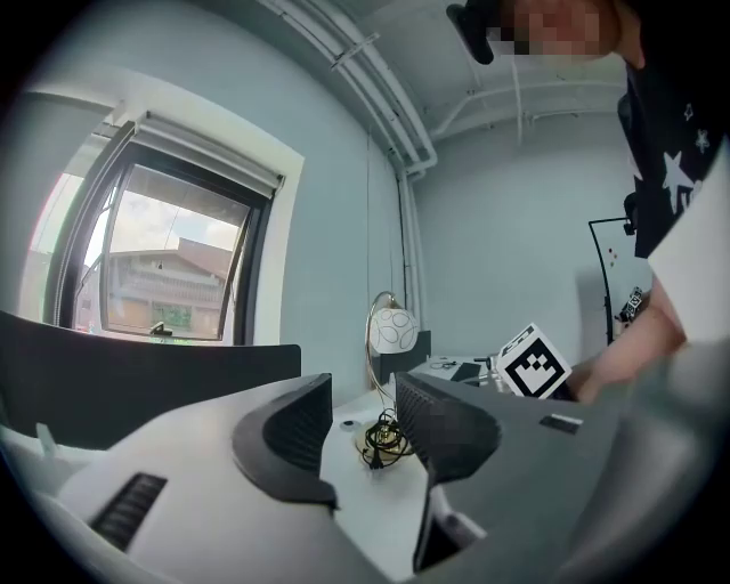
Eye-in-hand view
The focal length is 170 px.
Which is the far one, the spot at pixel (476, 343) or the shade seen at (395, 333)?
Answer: The spot at pixel (476, 343).
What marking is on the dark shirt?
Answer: White stars
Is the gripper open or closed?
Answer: Open
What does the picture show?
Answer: A fisheye view past a gripper's black jaws shows a white table with a lamp and a coiled black cable, a window on the left and a person on the right.
